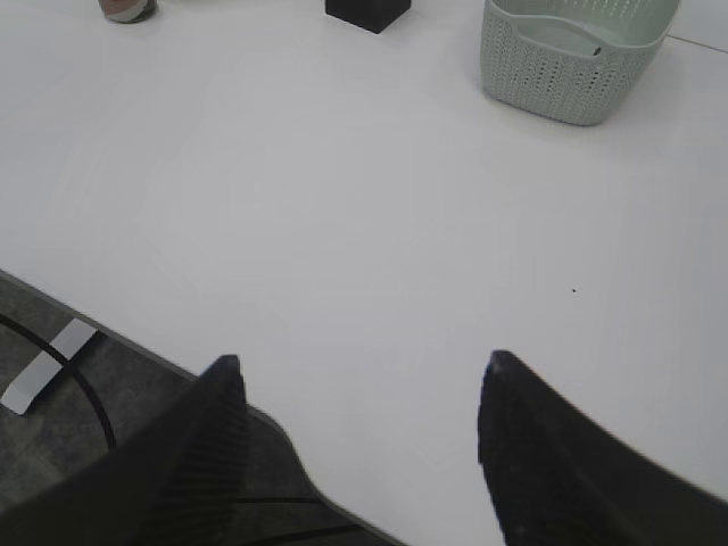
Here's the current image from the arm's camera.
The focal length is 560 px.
Query: please estimate depth for the point at (x=389, y=357)
Answer in inches.
Result: Roughly 14.0 in.
Query: Which has more distance from the camera: the point at (x=710, y=191) or the point at (x=582, y=296)?
Result: The point at (x=710, y=191).
Query: If I drew a straight line from the point at (x=389, y=357) to the point at (x=582, y=296), how long would it be? Answer in inches.
Result: Roughly 5.7 in.
